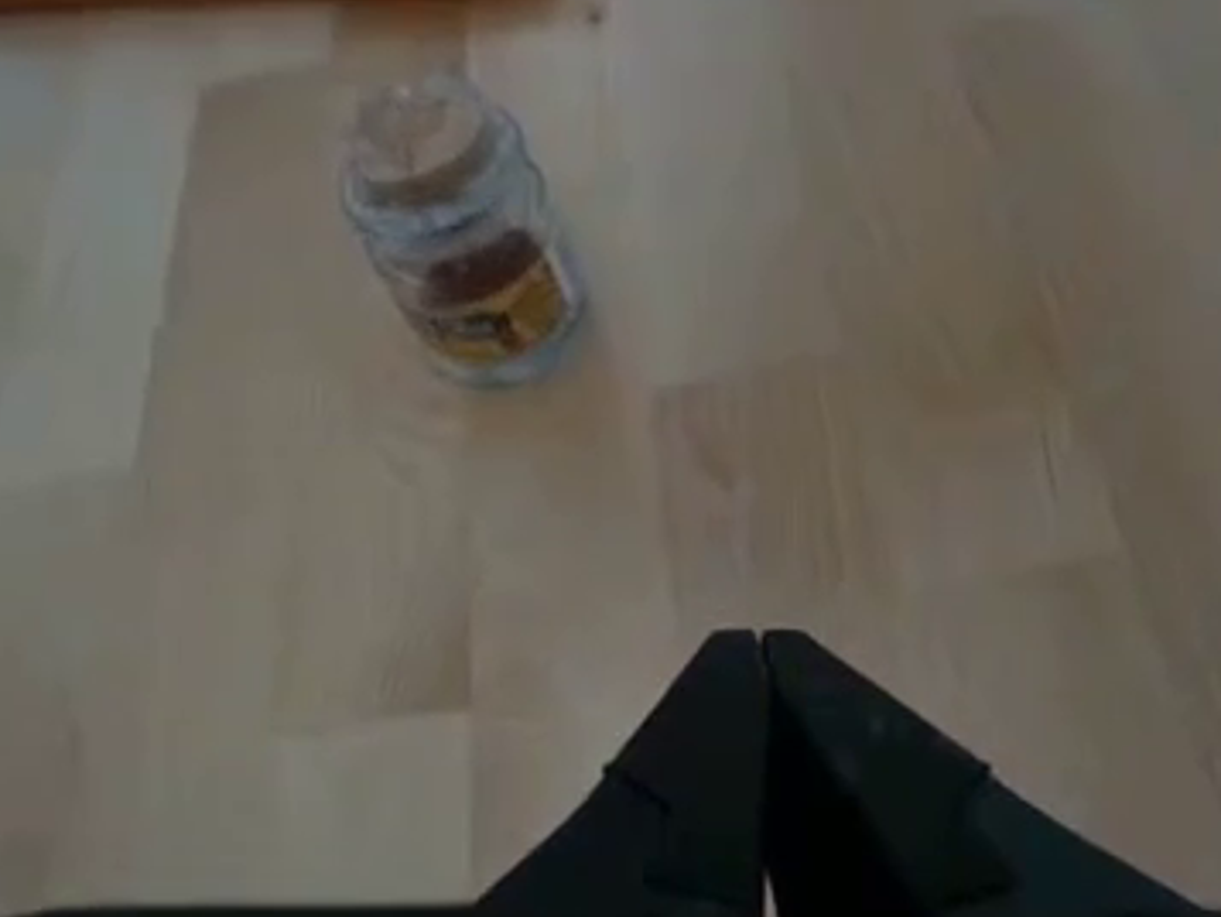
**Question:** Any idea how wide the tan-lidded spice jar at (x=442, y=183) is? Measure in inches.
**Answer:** 1.5

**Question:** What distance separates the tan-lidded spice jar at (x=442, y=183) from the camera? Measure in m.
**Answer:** 0.214

